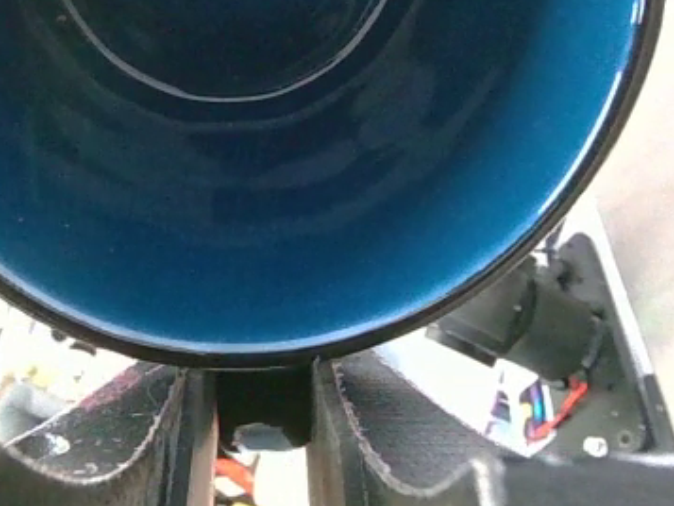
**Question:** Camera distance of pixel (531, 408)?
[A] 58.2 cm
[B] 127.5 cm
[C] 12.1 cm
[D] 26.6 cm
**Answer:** A

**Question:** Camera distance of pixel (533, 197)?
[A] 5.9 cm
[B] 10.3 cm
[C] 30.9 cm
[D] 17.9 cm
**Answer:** B

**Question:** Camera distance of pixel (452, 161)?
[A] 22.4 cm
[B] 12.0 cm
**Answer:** B

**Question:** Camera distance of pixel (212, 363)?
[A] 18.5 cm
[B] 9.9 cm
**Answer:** B

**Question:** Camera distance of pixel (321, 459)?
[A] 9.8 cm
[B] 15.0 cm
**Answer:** A

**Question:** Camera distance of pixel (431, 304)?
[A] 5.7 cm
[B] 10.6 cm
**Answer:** B

